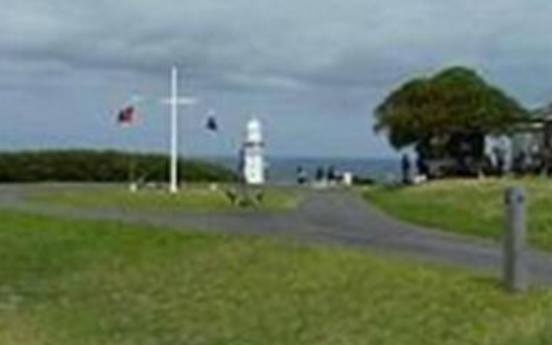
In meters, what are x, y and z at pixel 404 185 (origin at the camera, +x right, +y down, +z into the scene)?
(3.88, 0.41, 46.81)

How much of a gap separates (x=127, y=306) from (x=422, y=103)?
141ft

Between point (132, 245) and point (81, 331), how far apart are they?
8.20m

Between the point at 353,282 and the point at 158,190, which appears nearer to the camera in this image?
the point at 353,282

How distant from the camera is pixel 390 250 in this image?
20472 millimetres

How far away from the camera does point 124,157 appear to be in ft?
198

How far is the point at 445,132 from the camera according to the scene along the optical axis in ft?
191

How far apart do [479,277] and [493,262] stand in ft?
7.23

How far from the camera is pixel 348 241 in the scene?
74.2 feet

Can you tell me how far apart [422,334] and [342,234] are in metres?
11.6

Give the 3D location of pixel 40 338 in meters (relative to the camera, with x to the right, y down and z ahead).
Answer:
(-2.19, 1.54, 14.51)

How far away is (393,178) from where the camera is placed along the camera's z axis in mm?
53303

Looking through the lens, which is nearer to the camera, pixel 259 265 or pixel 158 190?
pixel 259 265

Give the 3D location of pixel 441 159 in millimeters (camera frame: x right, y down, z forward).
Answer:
(6177, -501, 57880)

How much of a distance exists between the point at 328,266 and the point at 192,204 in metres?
17.5

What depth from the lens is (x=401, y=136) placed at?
59.5 meters

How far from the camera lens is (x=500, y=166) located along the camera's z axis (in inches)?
2134

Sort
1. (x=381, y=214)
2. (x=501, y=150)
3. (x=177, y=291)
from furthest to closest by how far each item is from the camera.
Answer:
(x=501, y=150) > (x=381, y=214) > (x=177, y=291)

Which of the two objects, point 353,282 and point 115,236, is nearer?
point 353,282

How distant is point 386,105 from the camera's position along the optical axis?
60.5 metres

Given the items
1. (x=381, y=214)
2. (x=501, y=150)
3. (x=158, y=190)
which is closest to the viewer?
(x=381, y=214)

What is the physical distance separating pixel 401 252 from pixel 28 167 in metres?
40.4

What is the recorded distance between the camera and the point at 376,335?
12994 mm
